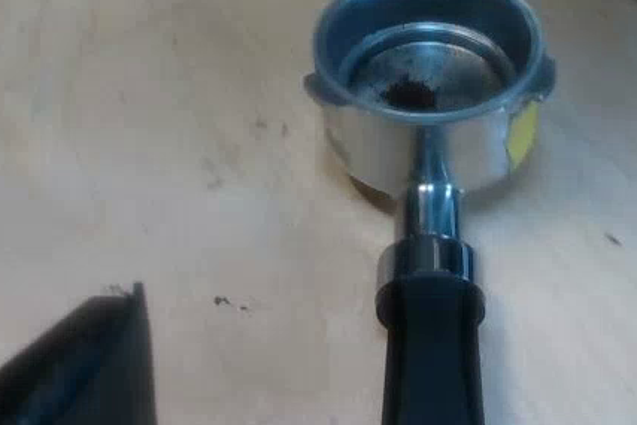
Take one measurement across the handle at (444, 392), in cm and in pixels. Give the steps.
Actual size ≈ 2.0 cm
Edge pixels: (385, 392), (481, 392)
Apparent size = 481 − 385 = 96 px
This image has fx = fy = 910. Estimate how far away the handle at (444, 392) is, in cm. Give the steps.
Distance from the camera = focal length × actual size ÷ apparent size = 910 × 2.0 ÷ 96 = 19.0 cm
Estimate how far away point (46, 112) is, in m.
0.26
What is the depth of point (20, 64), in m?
0.27
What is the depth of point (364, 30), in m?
0.26
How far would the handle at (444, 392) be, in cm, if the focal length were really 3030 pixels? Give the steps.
Distance from the camera = focal length × actual size ÷ apparent size = 3030 × 2.0 ÷ 96 = 63.1 cm
